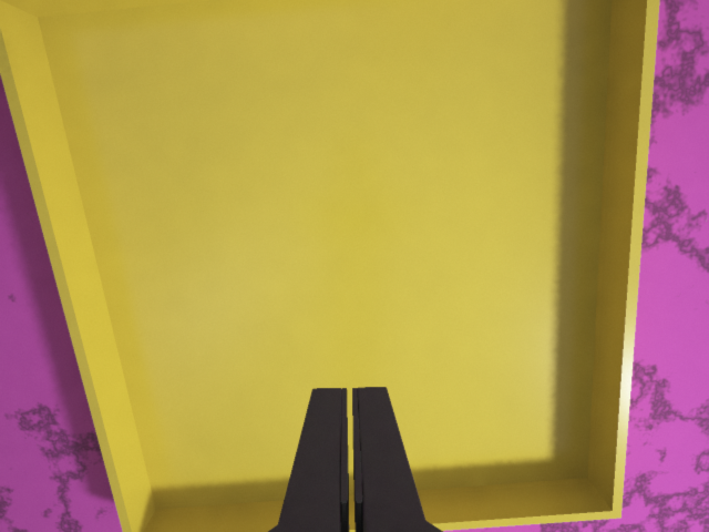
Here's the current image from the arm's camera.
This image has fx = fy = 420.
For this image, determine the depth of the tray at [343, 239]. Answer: 22.0 centimetres.
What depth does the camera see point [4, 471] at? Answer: 25.7 centimetres.
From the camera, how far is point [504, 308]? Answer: 22.8 centimetres.
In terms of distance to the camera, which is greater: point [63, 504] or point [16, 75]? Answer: Point [63, 504].
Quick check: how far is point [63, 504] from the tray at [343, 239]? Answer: 24.5 centimetres.
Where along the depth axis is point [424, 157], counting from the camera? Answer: 21.0 centimetres.
